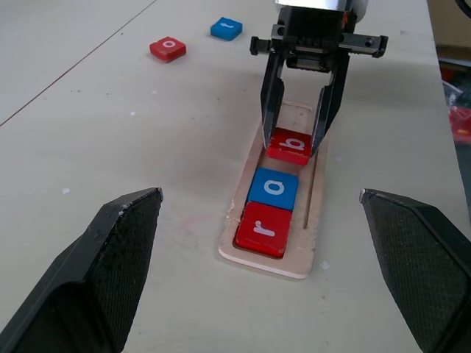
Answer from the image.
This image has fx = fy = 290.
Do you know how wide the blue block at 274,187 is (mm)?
About 30 millimetres.
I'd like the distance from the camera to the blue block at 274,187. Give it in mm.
199 millimetres or so.
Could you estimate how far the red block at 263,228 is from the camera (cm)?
Looks like 17.9 centimetres.
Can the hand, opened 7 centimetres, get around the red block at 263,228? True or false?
True
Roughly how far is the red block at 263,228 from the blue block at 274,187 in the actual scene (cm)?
Around 3.3 centimetres.
